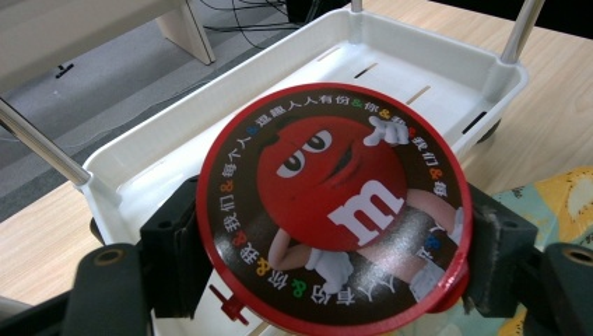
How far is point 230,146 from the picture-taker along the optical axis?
0.084m

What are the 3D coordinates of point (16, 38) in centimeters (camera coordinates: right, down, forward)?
(-128.7, -59.5, 138.6)

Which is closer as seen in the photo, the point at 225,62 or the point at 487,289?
the point at 487,289

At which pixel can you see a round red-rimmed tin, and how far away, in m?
[333,210], 0.075 m

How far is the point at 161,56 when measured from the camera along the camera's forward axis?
1902 millimetres

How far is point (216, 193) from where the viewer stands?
77 millimetres

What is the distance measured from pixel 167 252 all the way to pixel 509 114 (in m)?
0.344

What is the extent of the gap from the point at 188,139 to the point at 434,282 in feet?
0.923

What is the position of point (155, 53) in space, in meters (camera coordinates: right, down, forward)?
(-0.905, -0.735, 1.941)

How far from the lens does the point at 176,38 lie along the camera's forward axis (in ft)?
5.954

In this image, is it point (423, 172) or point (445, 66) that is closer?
point (423, 172)

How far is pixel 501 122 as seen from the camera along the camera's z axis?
297 mm

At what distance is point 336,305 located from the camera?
0.065 m

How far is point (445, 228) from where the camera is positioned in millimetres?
72

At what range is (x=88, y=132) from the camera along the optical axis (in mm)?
1555

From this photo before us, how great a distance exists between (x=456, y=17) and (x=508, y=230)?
0.426 m

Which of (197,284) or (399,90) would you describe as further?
(399,90)
